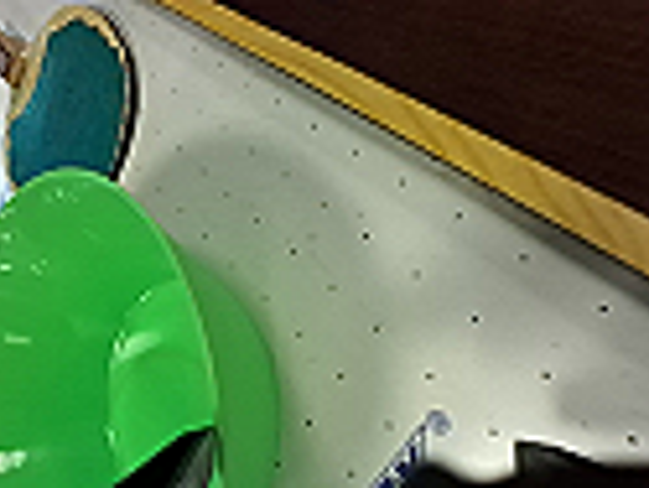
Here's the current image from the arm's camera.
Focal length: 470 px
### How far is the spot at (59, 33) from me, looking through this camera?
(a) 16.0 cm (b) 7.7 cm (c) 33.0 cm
c

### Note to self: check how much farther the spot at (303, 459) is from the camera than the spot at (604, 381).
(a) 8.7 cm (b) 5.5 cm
b

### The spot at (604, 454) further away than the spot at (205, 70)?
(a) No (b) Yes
a

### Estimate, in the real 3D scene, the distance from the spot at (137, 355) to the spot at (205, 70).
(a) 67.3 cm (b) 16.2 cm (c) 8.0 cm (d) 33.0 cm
b

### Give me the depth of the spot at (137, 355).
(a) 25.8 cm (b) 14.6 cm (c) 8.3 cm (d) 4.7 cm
a

